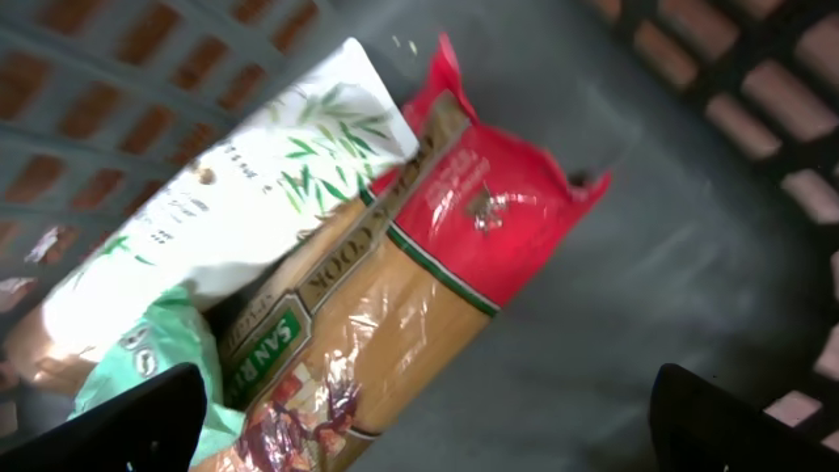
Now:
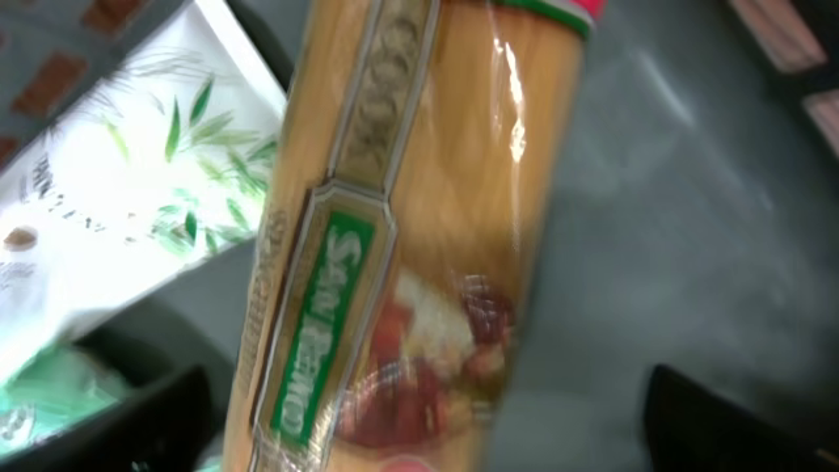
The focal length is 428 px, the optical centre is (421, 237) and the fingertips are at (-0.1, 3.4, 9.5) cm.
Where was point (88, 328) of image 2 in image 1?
[218, 290]
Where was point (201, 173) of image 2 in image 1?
[319, 133]
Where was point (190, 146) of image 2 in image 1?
[317, 122]
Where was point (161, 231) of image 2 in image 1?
[287, 178]
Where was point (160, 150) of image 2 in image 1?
[298, 119]
